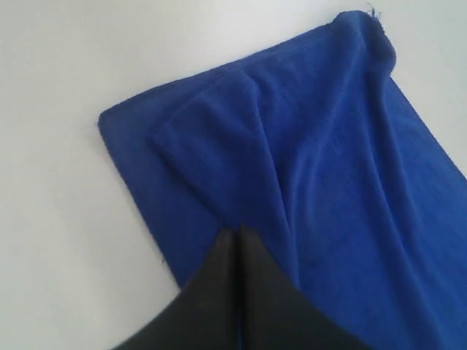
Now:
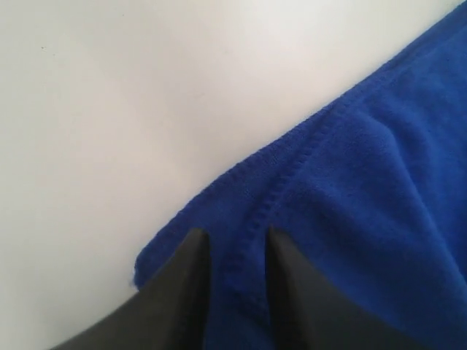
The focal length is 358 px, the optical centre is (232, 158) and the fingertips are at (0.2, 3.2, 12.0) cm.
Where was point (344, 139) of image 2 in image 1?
[228, 82]
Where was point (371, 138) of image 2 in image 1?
[243, 84]
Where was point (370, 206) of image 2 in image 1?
[233, 116]
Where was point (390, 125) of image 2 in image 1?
[257, 82]
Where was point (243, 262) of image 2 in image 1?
[160, 129]
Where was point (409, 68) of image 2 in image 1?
[277, 54]
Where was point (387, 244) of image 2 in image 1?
[237, 133]
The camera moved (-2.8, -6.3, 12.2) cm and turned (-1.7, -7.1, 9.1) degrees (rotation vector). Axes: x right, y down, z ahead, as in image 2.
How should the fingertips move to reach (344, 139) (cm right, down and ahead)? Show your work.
Same point in image 1: (228, 82)
Lens distortion: small
Without the rotation = (228, 82) rotated by (1.7, 7.1, -9.1) degrees = (259, 69)
Shift in x = 259 − 344 = -85 px
Pixels from centre = 259 − 232 = 27 px
Depth = (focal length × move right − pixels from centre × move ahead) ÷ shift = (358 × (-2.8) − 27 × 12.2) ÷ (-85) = (-1002.4 − 329.4) ÷ (-85) = -1331.8 ÷ (-85) = 15.7 cm
Right of the camera = (x − centre x) × depth ÷ focal length = (344 − 232) × 15.7 ÷ 358 = 4.9 cm
Down from the camera = (y − centre y) × depth ÷ focal length = (139 − 158) × 15.7 ÷ 358 = -0.8 cm
From the fingertips = (right, down, depth) − fingertips = (4.9, -0.8, 15.7) − (0.2, 3.2, 12.0) = (4.7, -4.0, 3.7) cm
Between the fingers? no
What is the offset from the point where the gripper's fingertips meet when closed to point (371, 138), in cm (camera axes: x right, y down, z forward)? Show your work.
Same point in image 1: (243, 84)
Lens distortion: small
Without the rotation = (243, 84) rotated by (1.7, 7.1, -9.1) degrees = (275, 68)
Shift in x = 275 − 371 = -96 px
Pixels from centre = 275 − 232 = 43 px
Depth = (focal length × move right − pixels from centre × move ahead) ÷ shift = (358 × (-2.8) − 43 × 12.2) ÷ (-96) = (-1002.4 − 524.6) ÷ (-96) = -1527 ÷ (-96) = 15.9 cm
Right of the camera = (x − centre x) × depth ÷ focal length = (371 − 232) × 15.9 ÷ 358 = 6.2 cm
Down from the camera = (y − centre y) × depth ÷ focal length = (138 − 158) × 15.9 ÷ 358 = -0.9 cm
From the fingertips = (right, down, depth) − fingertips = (6.2, -0.9, 15.9) − (0.2, 3.2, 12.0) = (6.0, -4.1, 3.9) cm
Between the fingers? no
